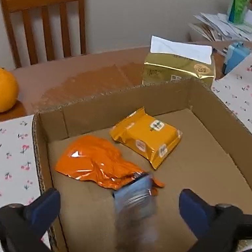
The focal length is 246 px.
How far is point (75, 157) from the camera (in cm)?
30.6
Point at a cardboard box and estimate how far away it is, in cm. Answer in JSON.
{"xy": [237, 124], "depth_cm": 29.5}
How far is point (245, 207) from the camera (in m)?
0.27
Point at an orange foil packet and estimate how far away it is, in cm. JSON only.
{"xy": [93, 165], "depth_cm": 29.8}
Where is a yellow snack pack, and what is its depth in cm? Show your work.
Pixel: (145, 139)
Edge pixels: (123, 118), (170, 152)
Apparent size = √((170 − 123)² + (152 − 118)²) = 58 px
Physical size ≈ 8.1 cm
Depth = focal length × physical size ÷ apparent size = 246 × 8.1 ÷ 58 = 34.4 cm
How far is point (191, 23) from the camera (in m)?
1.29
